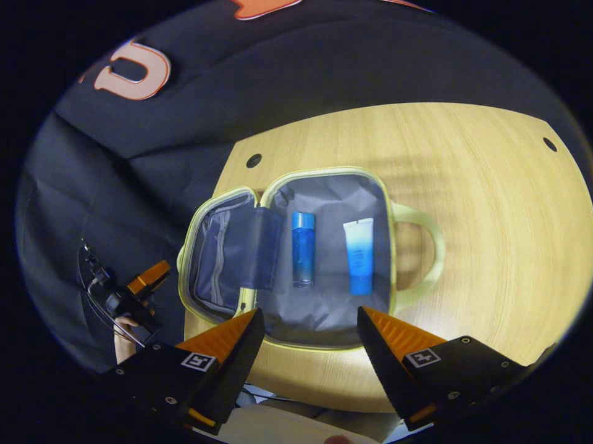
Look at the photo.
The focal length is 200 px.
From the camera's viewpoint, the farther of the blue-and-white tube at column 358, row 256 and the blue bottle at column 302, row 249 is the blue bottle.
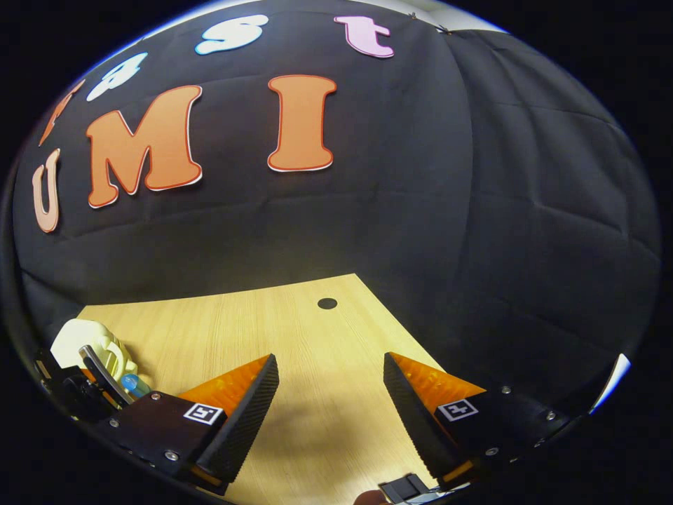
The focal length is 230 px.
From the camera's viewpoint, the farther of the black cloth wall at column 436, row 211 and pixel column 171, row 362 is the black cloth wall at column 436, row 211.
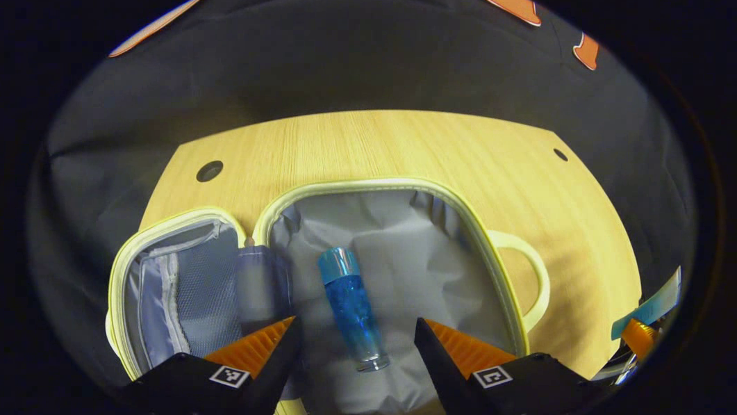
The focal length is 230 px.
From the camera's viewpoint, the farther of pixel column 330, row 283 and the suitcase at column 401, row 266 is the suitcase at column 401, row 266.
